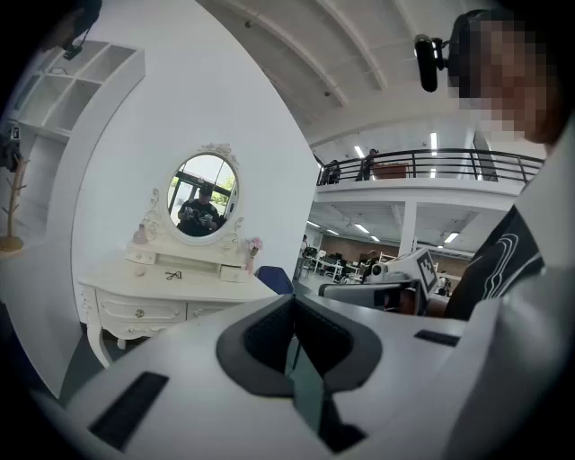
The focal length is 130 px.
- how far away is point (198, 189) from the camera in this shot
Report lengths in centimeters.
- Maybe 79 cm.
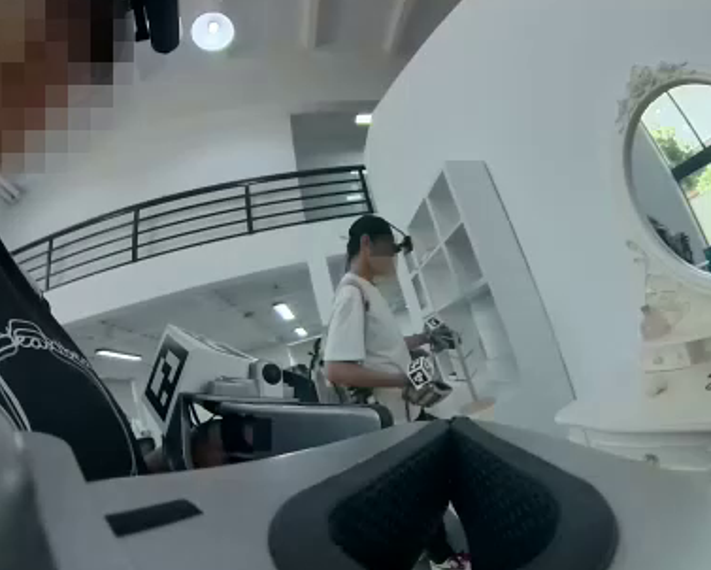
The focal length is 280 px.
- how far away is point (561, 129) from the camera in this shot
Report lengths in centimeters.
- Maybe 82 cm.
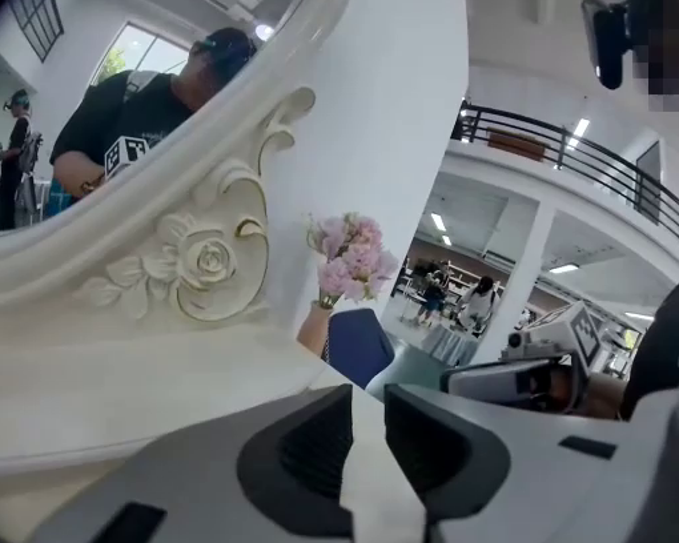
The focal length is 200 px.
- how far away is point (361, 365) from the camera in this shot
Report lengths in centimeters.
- Maybe 62 cm.
